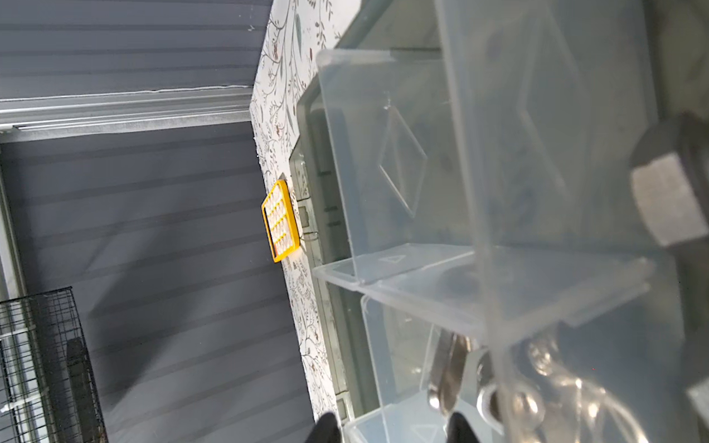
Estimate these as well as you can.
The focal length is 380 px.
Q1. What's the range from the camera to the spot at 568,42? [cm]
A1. 6.8 cm.

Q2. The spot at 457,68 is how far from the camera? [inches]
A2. 2.3 in.

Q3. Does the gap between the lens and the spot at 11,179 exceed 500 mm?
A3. Yes.

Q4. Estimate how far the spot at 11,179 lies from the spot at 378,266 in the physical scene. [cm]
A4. 70.9 cm.

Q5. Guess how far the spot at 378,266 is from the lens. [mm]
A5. 123 mm.

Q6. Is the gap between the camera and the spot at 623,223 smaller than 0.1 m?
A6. Yes.

